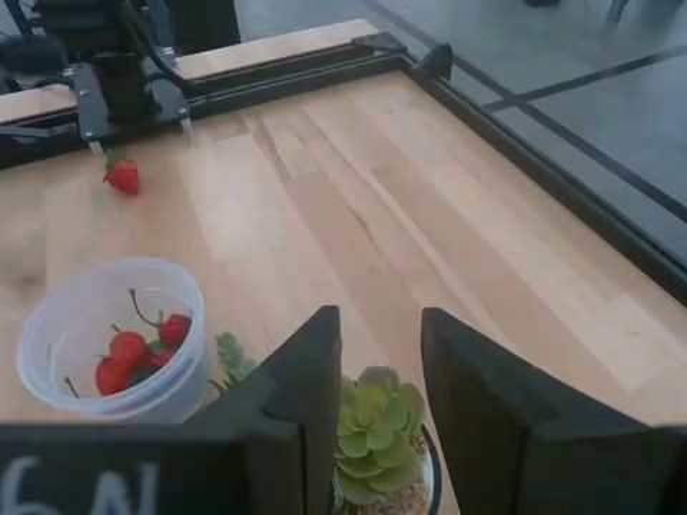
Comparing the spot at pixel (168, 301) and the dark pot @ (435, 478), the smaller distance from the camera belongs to the dark pot @ (435, 478).
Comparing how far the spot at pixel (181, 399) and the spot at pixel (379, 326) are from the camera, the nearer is the spot at pixel (181, 399).
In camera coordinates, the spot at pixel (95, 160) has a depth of 532 mm.
